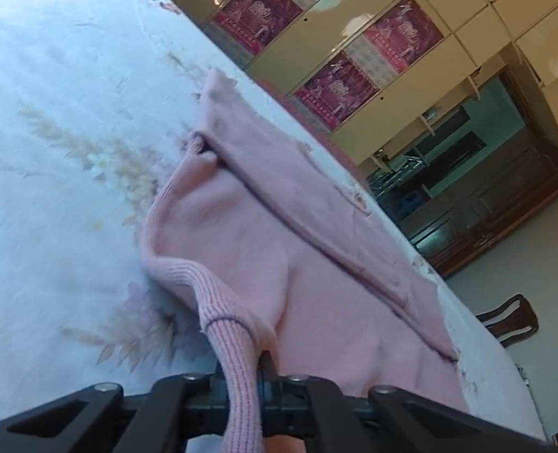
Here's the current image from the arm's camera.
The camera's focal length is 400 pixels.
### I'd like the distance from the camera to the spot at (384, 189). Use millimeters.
5254 millimeters

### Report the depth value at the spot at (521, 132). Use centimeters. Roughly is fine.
353 centimeters

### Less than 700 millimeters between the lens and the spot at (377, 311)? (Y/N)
Y

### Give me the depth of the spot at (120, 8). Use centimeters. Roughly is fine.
44 centimeters

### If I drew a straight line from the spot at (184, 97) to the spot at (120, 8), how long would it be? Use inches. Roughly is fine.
7 inches

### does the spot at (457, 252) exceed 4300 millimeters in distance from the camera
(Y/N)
N

